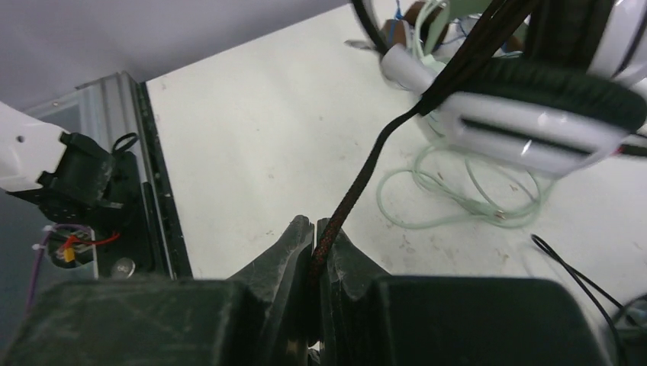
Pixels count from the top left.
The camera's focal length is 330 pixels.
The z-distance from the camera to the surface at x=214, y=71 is 22.9 inches.
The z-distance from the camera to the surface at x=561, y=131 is 6.3 inches.
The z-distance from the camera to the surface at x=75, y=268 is 17.1 inches.
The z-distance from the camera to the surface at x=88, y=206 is 14.1 inches.
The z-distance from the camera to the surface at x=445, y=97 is 7.4 inches.
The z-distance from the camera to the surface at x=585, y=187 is 16.4 inches.
